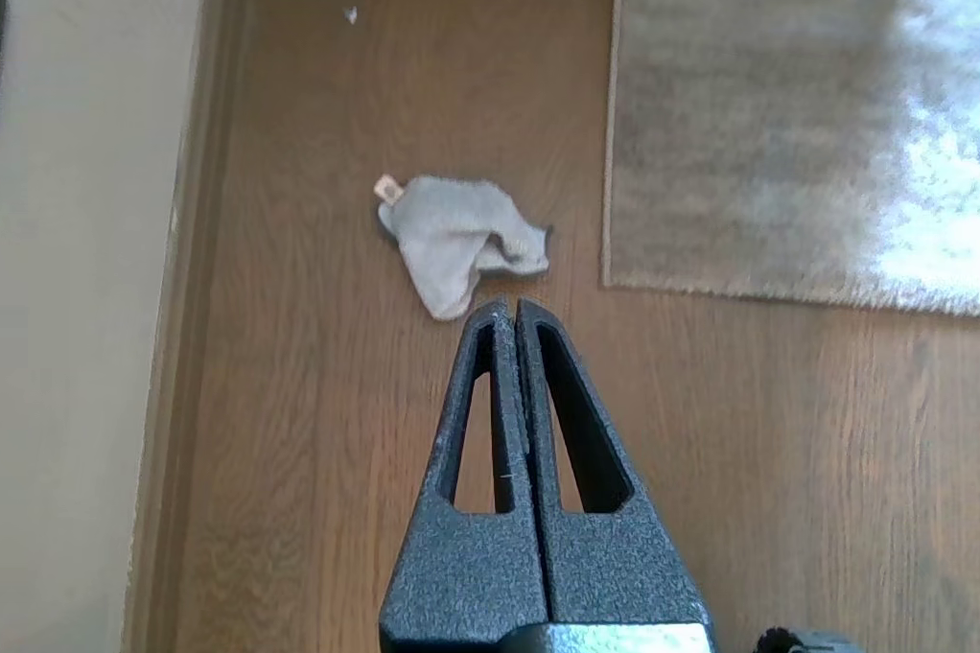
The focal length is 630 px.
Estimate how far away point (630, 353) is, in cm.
65.0
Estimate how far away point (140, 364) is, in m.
0.54
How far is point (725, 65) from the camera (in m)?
0.67
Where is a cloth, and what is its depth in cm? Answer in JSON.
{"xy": [458, 238], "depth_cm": 60.0}
